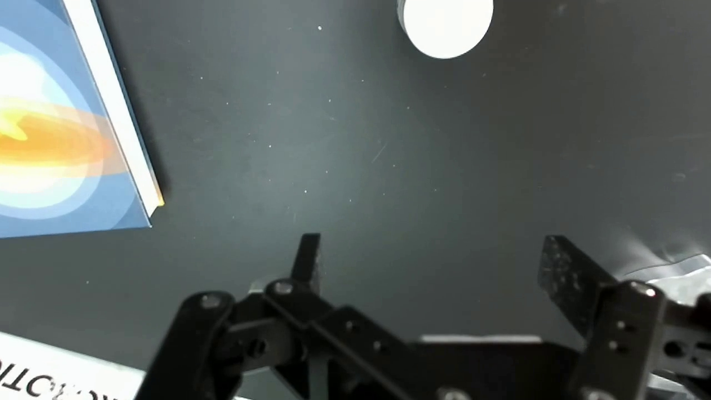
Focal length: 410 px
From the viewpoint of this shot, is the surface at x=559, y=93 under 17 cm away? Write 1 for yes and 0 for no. 0
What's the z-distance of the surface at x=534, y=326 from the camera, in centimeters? 49.5
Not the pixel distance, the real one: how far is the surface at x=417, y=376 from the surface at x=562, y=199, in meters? 0.388
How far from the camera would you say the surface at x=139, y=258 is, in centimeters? 45.0
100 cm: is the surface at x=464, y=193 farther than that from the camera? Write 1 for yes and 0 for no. 0
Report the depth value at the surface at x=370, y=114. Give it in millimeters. 368
